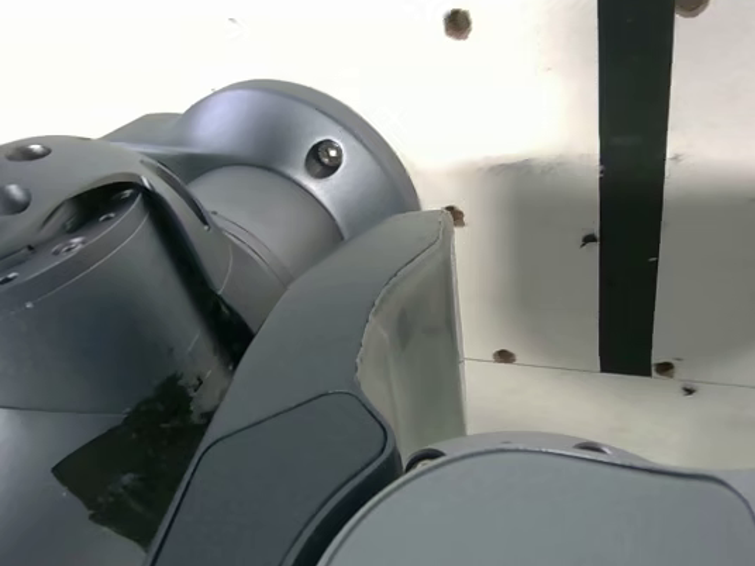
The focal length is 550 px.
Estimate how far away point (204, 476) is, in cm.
6.7
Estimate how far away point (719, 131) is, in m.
0.160
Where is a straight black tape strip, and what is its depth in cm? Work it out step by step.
Location: (634, 168)
Edge pixels: (601, 164), (665, 168)
Size in pixels = sqrt((665 - 601)^2 + (168 - 164)^2) = 64 px
Actual size: about 2.0 cm
Distance from the camera = focal length * actual size / size in pixels = 550 * 2.0 / 64 = 17.2 cm
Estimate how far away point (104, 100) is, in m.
0.216
